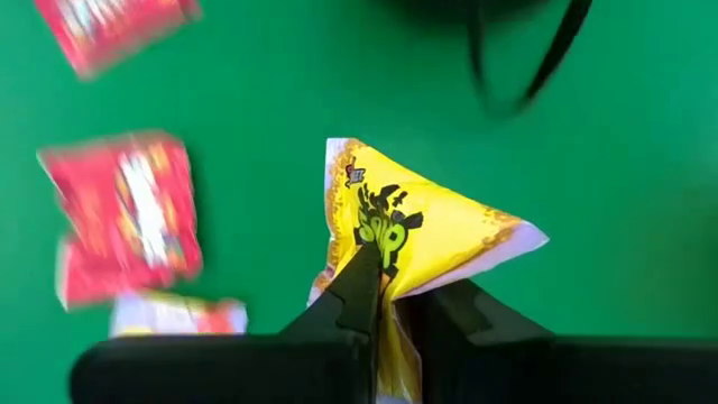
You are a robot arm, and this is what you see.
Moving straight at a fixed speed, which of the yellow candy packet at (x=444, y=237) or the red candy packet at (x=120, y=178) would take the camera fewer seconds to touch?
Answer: The yellow candy packet.
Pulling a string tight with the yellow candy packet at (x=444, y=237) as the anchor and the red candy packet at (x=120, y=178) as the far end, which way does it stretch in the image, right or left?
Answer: Left.
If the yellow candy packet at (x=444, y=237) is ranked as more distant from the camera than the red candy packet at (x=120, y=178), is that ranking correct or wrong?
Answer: Wrong.
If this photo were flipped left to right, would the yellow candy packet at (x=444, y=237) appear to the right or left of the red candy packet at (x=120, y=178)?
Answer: Left.
